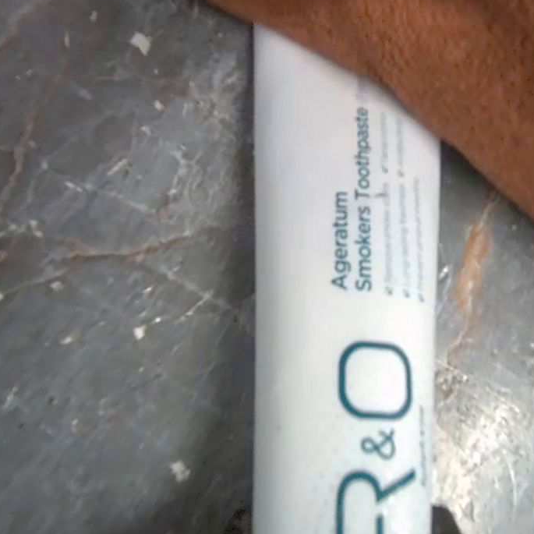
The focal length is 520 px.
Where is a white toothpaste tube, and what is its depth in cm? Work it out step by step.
Position in the image: (344, 156)
Endpoints: (256, 362), (434, 363)
Span in pixels = sqrt((434 - 256)^2 + (363 - 362)^2) = 178 px
Actual span ≈ 3.0 cm
Distance = focal length * actual span / span in pixels = 520 * 3.0 / 178 = 8.8 cm
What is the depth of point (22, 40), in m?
0.109
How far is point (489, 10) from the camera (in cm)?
9.5
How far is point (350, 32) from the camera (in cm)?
10.1
